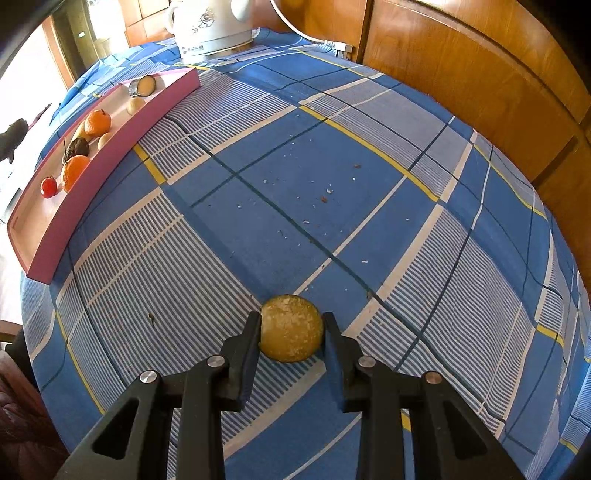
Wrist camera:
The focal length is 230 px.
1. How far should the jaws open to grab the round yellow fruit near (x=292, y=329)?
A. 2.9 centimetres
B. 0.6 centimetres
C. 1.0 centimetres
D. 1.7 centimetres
A.
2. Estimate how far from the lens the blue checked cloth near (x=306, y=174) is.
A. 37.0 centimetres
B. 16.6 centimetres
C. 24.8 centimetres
B.
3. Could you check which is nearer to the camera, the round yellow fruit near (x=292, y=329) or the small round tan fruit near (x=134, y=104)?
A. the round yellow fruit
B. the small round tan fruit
A.
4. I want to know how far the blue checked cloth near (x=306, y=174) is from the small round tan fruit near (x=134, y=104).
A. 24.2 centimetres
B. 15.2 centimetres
A.
